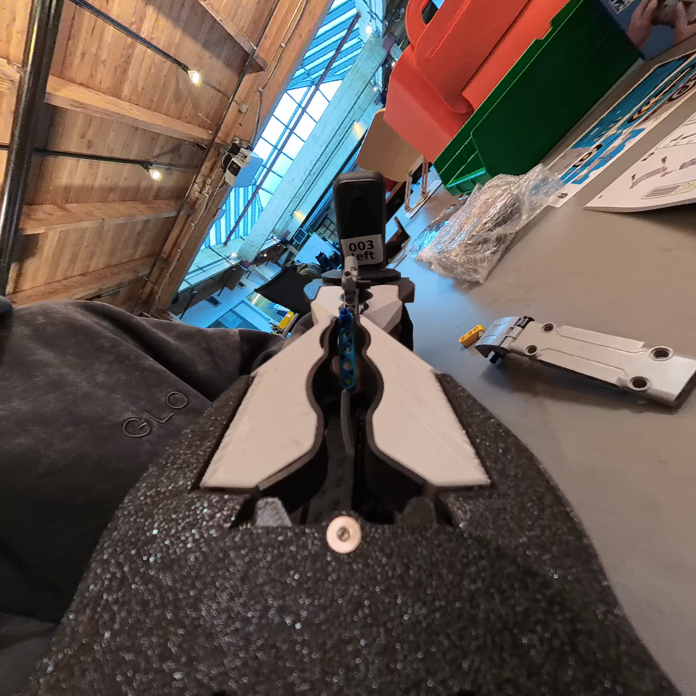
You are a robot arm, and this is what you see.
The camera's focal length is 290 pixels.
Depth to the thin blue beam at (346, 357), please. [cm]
14.1 centimetres
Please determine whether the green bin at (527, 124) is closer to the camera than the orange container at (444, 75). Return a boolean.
True
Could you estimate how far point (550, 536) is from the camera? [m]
0.055 metres
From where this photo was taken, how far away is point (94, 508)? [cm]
21.2 centimetres
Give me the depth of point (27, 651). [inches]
5.9 inches
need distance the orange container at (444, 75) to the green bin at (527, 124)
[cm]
26.9 centimetres
